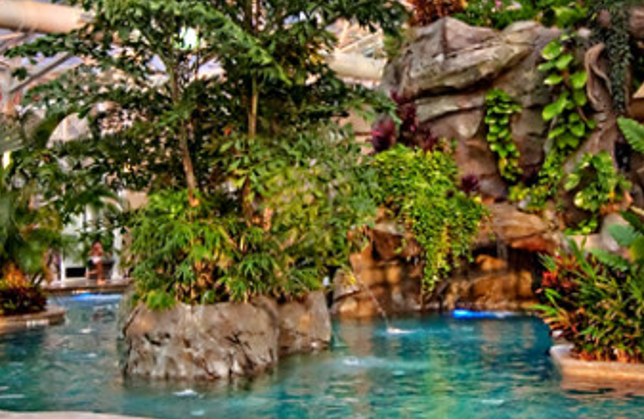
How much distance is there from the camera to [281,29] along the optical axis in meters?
11.6

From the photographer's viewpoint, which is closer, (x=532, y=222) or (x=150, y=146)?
(x=150, y=146)

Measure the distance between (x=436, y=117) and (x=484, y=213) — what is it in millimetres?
2056

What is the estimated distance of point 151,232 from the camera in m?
11.3

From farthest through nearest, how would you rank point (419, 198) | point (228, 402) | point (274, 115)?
point (419, 198) > point (274, 115) > point (228, 402)

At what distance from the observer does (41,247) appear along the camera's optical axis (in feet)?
54.7

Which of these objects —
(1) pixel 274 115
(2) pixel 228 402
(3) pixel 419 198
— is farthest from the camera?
(3) pixel 419 198

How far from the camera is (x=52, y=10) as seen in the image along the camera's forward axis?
1934 centimetres

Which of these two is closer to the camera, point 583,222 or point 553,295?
point 553,295

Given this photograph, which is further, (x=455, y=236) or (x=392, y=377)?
(x=455, y=236)

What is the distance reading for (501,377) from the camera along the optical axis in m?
11.1

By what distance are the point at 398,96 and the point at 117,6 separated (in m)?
9.22

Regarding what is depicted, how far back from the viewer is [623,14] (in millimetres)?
17305

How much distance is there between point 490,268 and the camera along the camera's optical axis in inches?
730

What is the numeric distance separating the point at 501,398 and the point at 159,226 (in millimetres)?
3862

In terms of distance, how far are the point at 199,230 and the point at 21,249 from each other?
245 inches

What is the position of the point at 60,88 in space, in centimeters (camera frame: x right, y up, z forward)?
(-262, 123, 1124)

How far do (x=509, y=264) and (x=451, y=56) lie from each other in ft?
12.2

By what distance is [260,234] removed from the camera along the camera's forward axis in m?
11.7

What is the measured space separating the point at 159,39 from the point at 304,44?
1.52 metres

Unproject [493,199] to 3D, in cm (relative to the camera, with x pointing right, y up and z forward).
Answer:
(293, 16, 1842)

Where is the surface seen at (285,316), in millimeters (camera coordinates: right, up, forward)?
(-404, -1227, 12829)

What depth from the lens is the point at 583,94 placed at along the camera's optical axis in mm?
17393
